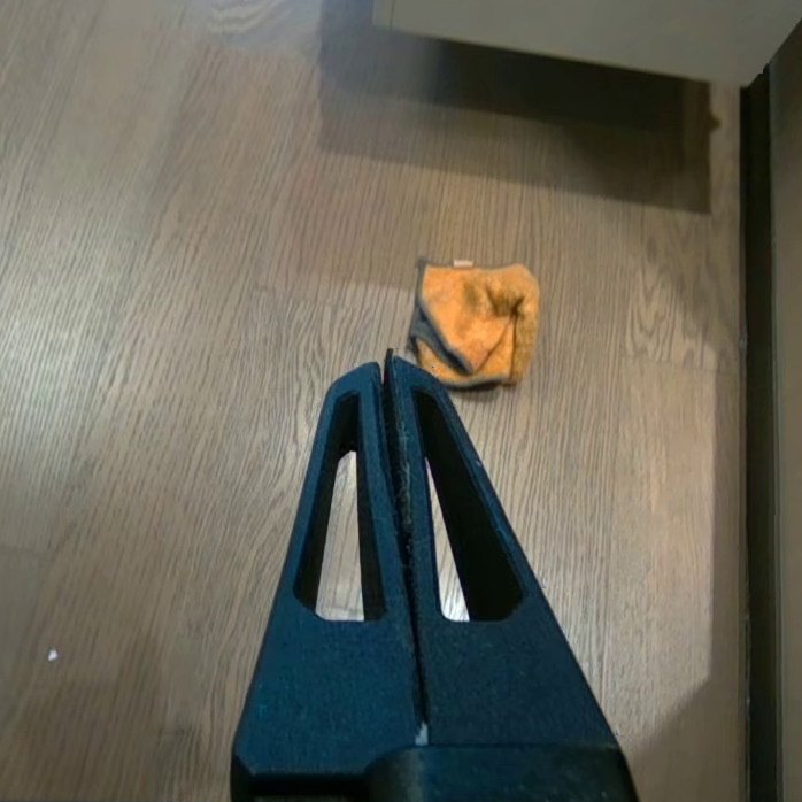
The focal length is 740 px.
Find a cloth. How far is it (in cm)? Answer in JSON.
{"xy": [477, 311], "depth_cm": 71.7}
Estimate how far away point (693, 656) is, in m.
0.646
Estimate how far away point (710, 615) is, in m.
0.659
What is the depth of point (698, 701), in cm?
63.3
